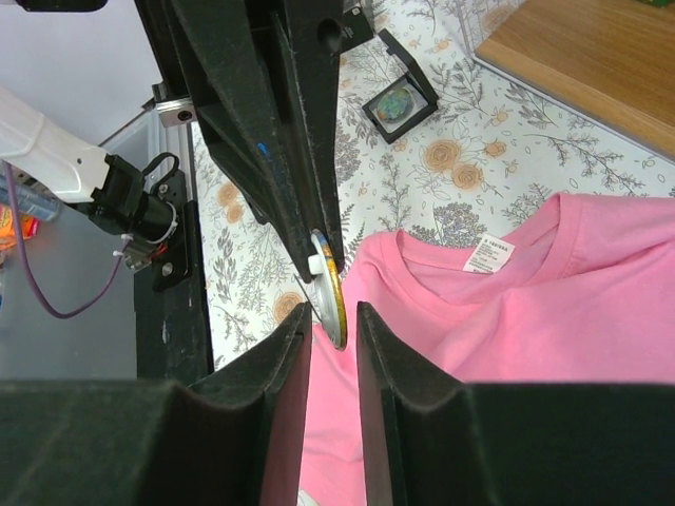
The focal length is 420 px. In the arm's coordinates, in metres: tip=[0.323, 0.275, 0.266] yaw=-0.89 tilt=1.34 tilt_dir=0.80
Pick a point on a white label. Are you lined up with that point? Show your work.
White label: at (493, 252)
Where the gripper would land if it went straight down: (334, 310)
Gap right in the image ~ 0.037 m
Gap up in the image ~ 0.118 m
Image right, in the arm's axes = (cos(yaw), sin(yaw)) = (cos(-0.89), sin(-0.89)) = (0.629, -0.777)
Image up, in the arm's axes = (-sin(yaw), cos(yaw)) = (0.777, 0.629)
Move = gap right * image right + gap up * image up = 0.037 * (0.629, -0.777) + 0.118 * (0.777, 0.629) = (0.115, 0.045) m
New position = tip + move = (0.323, 0.275) + (0.115, 0.045) = (0.438, 0.320) m
Distance to move = sqrt(0.115**2 + 0.045**2) = 0.123 m
Lined up (within 0.02 m)? 0.123 >= 0.02, so no
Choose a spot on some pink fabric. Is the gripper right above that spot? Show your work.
Pink fabric: at (577, 308)
Where the gripper would land if it went straight down: (334, 310)
Gap right in the image ~ 0.094 m
Gap up in the image ~ 0.057 m
Image right, in the arm's axes = (cos(yaw), sin(yaw)) = (cos(-0.89), sin(-0.89)) = (0.629, -0.777)
Image up, in the arm's axes = (-sin(yaw), cos(yaw)) = (0.777, 0.629)
Move = gap right * image right + gap up * image up = 0.094 * (0.629, -0.777) + 0.057 * (0.777, 0.629) = (0.103, -0.037) m
New position = tip + move = (0.323, 0.275) + (0.103, -0.037) = (0.426, 0.238) m
Distance to move = sqrt(0.103**2 + (-0.037)**2) = 0.109 m
Lined up (within 0.02 m)? 0.109 >= 0.02, so no
